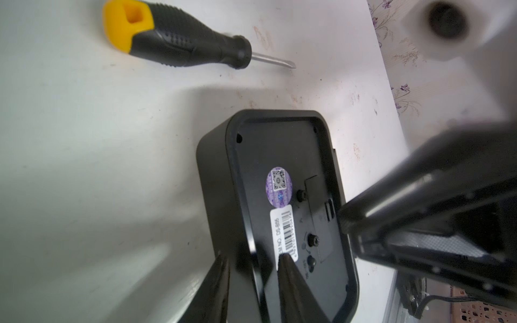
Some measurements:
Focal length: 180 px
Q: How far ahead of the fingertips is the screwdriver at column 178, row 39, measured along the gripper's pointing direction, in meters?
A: I'd say 0.048 m.
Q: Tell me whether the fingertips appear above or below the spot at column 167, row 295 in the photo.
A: The fingertips appear above the spot at column 167, row 295 in the photo.
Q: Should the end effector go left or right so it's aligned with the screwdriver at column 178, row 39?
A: Left for the screwdriver at column 178, row 39.
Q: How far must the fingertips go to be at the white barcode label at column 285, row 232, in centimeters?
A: 2.3 cm in a straight line.
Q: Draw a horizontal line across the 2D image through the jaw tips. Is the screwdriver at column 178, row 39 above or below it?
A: In the 2D image, the screwdriver at column 178, row 39 is above the jaw tips.
